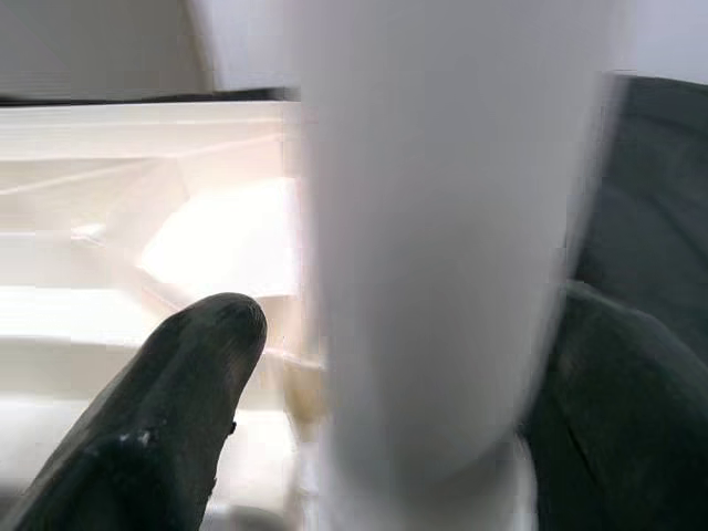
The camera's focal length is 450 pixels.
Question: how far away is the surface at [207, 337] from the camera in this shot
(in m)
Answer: 0.074 m

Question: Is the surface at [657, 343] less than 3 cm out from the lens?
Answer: no

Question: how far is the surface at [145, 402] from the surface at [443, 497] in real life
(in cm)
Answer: 4.6 cm

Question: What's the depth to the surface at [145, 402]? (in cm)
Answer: 6.0 cm

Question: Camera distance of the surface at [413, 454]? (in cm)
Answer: 6.4 cm

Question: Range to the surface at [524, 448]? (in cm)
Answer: 7.4 cm

